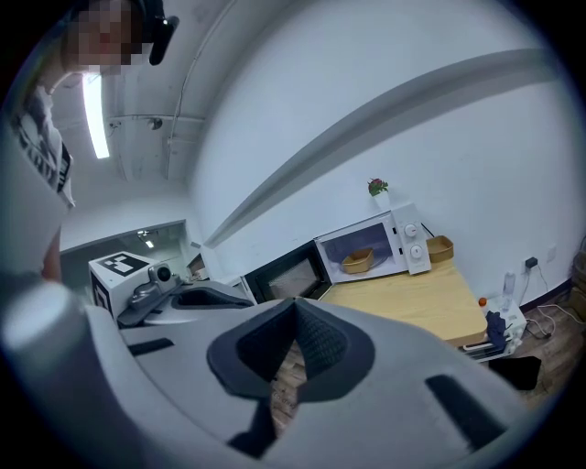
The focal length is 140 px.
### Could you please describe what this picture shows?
A wide-angle view from a gripper shows a room with white walls, a wooden table holding an open microwave, and a person at the upper left.

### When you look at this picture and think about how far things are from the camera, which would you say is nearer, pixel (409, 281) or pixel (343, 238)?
pixel (409, 281)

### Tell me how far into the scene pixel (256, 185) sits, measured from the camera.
41.8 inches

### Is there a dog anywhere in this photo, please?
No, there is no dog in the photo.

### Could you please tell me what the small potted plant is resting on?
The small potted plant is on top of the microwave.

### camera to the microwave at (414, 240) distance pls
14.7 inches

